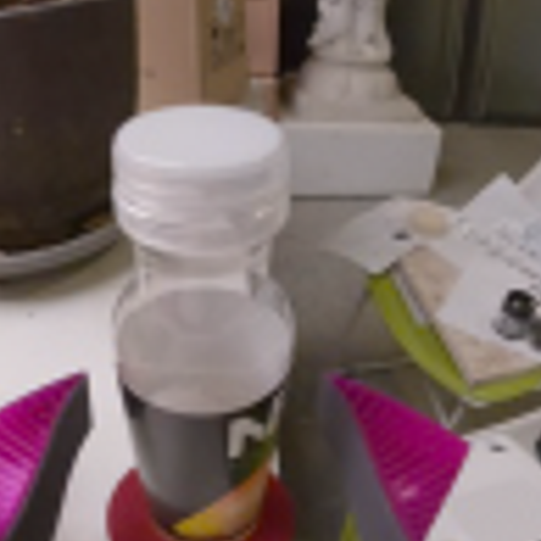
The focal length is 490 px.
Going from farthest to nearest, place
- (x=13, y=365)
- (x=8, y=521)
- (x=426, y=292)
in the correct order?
(x=426, y=292) → (x=13, y=365) → (x=8, y=521)

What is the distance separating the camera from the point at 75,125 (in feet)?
1.05

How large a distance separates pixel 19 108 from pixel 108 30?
8.7 centimetres

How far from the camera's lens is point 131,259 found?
1.264 feet

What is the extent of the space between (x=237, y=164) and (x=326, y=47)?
218.8 cm

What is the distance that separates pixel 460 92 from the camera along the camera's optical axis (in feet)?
9.37

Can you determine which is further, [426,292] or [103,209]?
[426,292]

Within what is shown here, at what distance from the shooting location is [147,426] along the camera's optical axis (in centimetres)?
13.1

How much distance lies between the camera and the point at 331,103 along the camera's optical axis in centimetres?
201.1

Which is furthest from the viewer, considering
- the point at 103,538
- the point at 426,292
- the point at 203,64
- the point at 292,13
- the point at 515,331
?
the point at 292,13

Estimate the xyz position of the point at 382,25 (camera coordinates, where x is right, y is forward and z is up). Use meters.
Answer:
(0.536, 1.967, 1.082)

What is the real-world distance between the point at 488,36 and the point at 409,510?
3.27m

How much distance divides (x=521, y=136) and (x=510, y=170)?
737mm

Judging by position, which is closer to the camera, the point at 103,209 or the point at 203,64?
the point at 103,209

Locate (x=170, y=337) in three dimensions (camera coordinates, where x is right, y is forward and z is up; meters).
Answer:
(-0.023, 0.113, -0.016)

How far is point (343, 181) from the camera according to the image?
2086mm

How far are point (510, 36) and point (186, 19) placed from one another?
300.8 cm

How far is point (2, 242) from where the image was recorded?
35.1cm

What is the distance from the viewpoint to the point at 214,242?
0.10 metres

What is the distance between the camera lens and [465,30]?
2.60 metres

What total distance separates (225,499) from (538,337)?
0.70m

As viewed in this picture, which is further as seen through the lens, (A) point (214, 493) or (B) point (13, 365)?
(B) point (13, 365)

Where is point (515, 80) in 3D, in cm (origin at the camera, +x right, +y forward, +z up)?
(174.3, 287.2, 122.0)
